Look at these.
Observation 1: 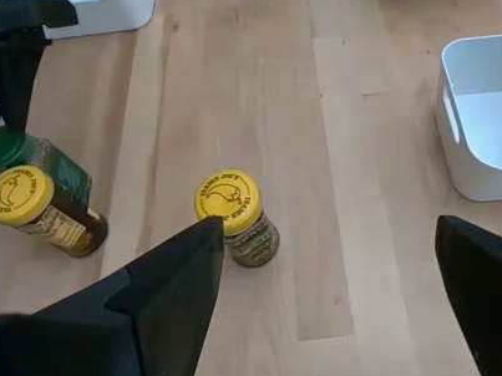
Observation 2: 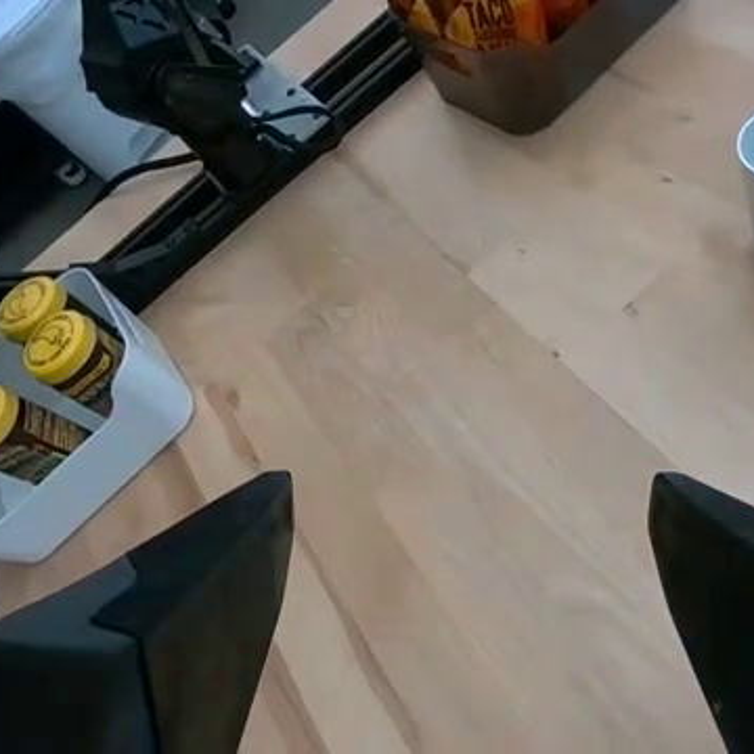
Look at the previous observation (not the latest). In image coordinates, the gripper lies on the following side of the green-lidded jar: right.
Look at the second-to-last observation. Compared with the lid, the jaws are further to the right in the image.
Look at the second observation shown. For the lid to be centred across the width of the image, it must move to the right.
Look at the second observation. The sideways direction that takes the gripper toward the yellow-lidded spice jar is left.
